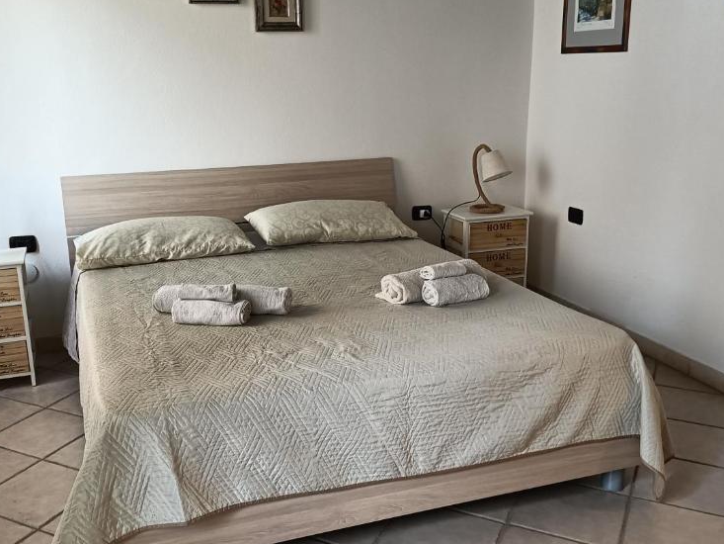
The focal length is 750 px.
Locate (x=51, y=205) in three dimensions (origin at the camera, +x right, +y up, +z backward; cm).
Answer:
(-151, 33, -360)

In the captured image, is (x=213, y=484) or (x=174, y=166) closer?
(x=213, y=484)

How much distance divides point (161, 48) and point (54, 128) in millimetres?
640

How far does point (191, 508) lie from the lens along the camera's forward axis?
1.92 metres

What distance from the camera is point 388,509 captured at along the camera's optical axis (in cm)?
220

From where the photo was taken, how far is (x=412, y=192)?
426cm

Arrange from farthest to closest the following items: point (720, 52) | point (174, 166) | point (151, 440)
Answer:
point (174, 166) → point (720, 52) → point (151, 440)

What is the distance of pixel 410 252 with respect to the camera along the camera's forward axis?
348 cm

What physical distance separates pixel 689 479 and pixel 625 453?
0.34 meters

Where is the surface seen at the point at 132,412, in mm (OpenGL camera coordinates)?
(-591, -363, -1919)

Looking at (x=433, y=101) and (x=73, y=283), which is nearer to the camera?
(x=73, y=283)

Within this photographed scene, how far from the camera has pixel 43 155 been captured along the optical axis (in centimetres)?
354

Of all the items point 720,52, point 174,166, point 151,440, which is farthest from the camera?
point 174,166

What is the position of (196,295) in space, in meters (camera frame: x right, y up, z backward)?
(-0.56, -0.08, -2.53)

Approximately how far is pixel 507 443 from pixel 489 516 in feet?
1.04

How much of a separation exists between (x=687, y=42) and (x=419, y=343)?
197cm

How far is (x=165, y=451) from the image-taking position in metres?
1.91

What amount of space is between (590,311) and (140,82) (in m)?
2.61

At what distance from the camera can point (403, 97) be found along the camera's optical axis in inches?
162

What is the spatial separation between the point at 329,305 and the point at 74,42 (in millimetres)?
1891

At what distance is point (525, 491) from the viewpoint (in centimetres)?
256

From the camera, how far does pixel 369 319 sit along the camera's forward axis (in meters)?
2.53

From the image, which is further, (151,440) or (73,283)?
(73,283)
